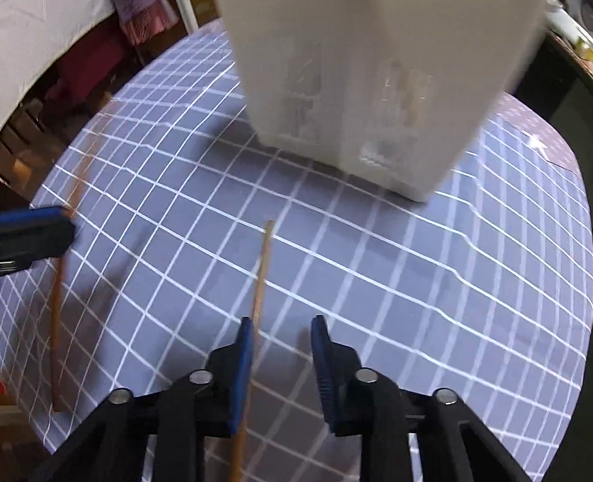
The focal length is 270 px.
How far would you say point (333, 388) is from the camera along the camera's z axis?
2.93 inches

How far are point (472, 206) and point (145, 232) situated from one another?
0.240 m

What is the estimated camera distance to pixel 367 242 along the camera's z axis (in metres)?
0.161

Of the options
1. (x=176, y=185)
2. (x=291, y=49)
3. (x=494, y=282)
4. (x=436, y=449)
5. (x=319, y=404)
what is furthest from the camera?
(x=176, y=185)

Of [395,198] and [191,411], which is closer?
[191,411]

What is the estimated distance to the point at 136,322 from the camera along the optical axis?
146mm

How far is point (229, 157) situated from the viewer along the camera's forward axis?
0.191 meters

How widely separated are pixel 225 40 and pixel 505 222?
374mm

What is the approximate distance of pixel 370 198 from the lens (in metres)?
0.173

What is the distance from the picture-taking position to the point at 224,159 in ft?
0.625

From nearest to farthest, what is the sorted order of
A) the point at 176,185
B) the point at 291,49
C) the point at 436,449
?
the point at 436,449, the point at 291,49, the point at 176,185

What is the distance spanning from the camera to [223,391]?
7.2cm

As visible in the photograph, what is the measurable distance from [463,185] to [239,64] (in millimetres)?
175

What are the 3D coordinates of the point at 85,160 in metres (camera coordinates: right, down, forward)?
(-0.216, -0.090, 0.208)

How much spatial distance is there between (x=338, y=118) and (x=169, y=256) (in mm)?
135

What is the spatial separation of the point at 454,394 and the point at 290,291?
0.346ft

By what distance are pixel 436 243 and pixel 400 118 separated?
8.5 cm

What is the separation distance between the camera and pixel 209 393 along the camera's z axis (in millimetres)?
70

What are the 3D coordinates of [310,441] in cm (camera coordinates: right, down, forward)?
(1.0, 11.0, 11.9)

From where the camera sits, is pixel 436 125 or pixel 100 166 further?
pixel 100 166

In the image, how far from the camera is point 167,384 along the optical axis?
0.132 meters

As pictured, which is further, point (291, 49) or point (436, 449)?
point (291, 49)

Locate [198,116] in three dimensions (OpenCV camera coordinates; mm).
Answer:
(-86, -114, 213)
